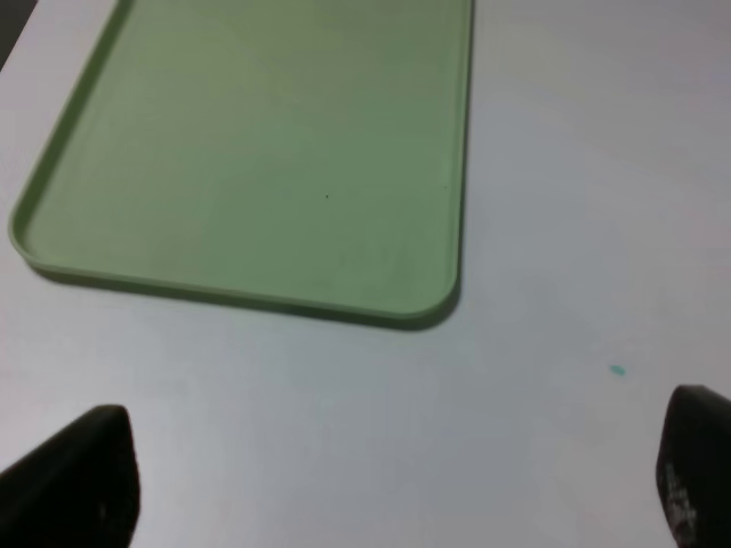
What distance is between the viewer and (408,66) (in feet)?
1.66

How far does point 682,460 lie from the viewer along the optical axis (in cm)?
10.0

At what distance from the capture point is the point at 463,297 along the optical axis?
1.334 feet

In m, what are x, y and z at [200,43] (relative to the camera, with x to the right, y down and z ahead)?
(-0.123, -0.169, 0.504)

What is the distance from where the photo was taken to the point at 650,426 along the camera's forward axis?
372mm

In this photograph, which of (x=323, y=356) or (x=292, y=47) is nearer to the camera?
(x=323, y=356)

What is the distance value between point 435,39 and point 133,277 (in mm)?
289

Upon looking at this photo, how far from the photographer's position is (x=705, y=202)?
18.03 inches

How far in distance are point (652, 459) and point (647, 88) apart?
0.935 feet

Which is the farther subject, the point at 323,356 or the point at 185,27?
the point at 185,27

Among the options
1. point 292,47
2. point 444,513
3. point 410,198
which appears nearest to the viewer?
point 444,513

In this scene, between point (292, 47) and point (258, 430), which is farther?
point (292, 47)

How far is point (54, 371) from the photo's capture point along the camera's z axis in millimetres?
365

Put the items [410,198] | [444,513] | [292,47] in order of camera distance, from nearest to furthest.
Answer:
[444,513]
[410,198]
[292,47]

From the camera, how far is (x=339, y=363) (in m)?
0.38

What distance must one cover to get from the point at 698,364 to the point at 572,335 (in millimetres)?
71

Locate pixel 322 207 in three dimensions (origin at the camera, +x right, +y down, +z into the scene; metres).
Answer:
(-0.030, -0.044, 0.432)

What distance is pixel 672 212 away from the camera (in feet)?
1.48

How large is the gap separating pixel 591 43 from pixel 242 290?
0.34 metres

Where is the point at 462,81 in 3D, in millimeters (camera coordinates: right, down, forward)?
(66, -141, 500)

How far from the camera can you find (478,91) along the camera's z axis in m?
0.50

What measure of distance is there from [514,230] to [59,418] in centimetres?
28.0

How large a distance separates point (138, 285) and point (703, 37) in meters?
0.47
